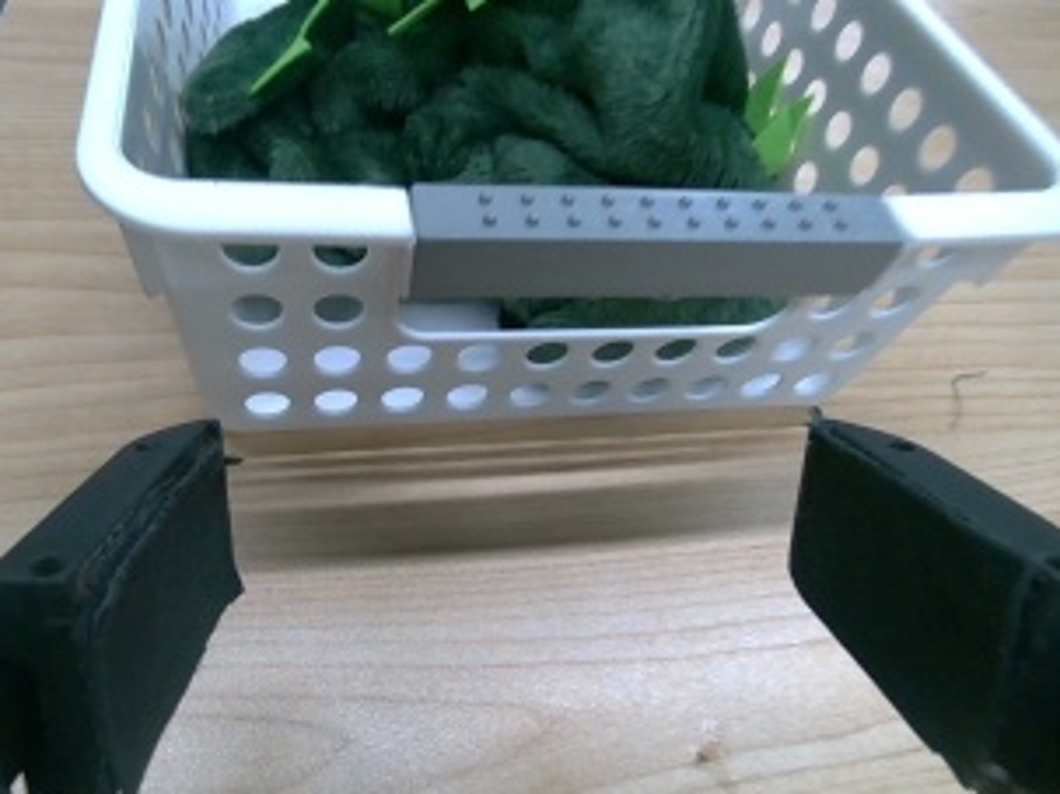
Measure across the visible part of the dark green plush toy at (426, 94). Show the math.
Real span ~ 13.8 cm
Edge pixels: (187, 94), (746, 94)
Span in pixels = 746 - 187 = 559 px
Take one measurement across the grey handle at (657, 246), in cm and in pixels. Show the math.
Real span ~ 1.6 cm
Edge pixels: (657, 190), (657, 295)
Span in pixels = 295 - 190 = 105 px
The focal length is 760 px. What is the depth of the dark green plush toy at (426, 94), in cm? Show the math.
Depth = focal length * real span / span in pixels = 760 * 13.8 / 559 = 18.8 cm
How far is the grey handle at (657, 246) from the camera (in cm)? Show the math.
Depth = focal length * real span / span in pixels = 760 * 1.6 / 105 = 11.6 cm
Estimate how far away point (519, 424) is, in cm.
18.6
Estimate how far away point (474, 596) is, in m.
0.159
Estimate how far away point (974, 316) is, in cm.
22.7
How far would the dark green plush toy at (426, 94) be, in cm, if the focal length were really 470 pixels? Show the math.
Depth = focal length * real span / span in pixels = 470 * 13.8 / 559 = 11.6 cm
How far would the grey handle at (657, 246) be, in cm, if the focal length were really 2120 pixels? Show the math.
Depth = focal length * real span / span in pixels = 2120 * 1.6 / 105 = 32.3 cm
